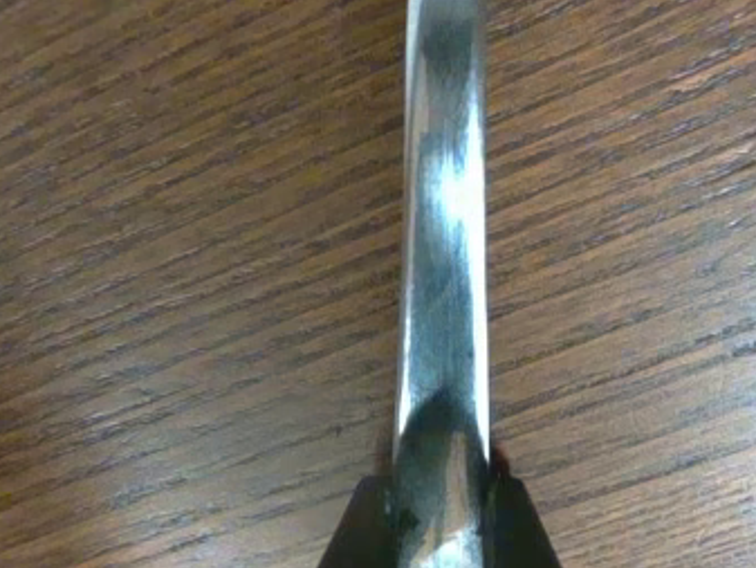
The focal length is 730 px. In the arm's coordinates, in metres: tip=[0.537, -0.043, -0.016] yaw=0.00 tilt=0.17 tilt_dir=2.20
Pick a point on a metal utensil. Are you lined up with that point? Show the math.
Metal utensil: pixel (443, 250)
Going straight down, the gripper lands at: (434, 514)
Offset right in the picture ~ 0.000 m
Offset up in the picture ~ 0.036 m
Picture right, in the arm's axes = (cos(yaw), sin(yaw)) = (cos(0.00), sin(0.00)) = (1.000, 0.000)
Picture up, in the arm's axes = (-sin(yaw), cos(yaw)) = (0.000, 1.000)
Move = offset right * picture right + offset up * picture up = 0.000 * (1.000, 0.000) + 0.036 * (0.000, 1.000) = (0.000, 0.036) m
Goal = tip + move = (0.537, -0.043) + (0.000, 0.036) = (0.537, -0.007) m
Length of the move = sqrt(0.000**2 + 0.036**2) = 0.036 m
Lined up (within 0.02 m)? 0.036 >= 0.02, so no
